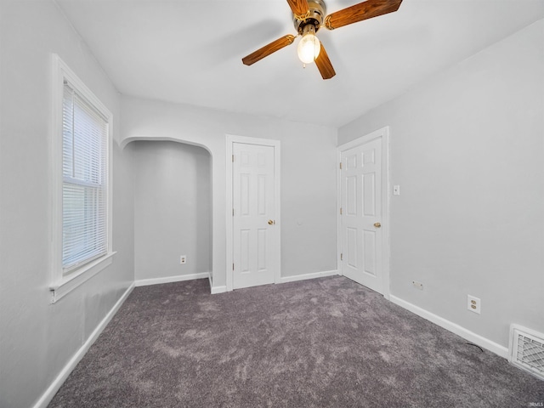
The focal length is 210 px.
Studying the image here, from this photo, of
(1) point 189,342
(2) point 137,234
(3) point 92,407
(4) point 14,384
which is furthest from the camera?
(2) point 137,234

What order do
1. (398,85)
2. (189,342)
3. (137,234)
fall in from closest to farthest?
(189,342), (398,85), (137,234)

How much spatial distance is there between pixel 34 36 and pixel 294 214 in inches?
113

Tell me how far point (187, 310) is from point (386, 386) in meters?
1.94

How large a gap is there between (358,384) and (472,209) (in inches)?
66.7

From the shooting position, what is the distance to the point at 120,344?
1.76m

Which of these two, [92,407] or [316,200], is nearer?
[92,407]

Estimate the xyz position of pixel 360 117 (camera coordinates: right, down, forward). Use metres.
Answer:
(1.27, -1.24, 2.99)

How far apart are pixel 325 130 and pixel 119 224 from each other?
10.4 feet

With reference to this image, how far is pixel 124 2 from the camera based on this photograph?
1319 mm

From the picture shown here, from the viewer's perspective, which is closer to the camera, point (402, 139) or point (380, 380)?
point (380, 380)

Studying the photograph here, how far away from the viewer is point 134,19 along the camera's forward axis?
1450 mm

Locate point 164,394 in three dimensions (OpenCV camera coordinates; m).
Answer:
(-0.67, 1.18, 1.29)

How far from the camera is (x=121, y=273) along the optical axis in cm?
251

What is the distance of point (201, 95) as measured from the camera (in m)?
2.45

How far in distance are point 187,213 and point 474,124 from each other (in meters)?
3.54

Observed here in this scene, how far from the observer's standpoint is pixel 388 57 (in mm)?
1813

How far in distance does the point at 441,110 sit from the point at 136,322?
12.0 feet

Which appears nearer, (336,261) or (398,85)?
(398,85)

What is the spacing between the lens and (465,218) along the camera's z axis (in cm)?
186

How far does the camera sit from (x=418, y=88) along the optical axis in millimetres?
2230

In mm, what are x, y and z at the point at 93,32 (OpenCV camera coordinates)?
(-1339, -1282, 1563)

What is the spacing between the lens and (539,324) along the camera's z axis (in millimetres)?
1449
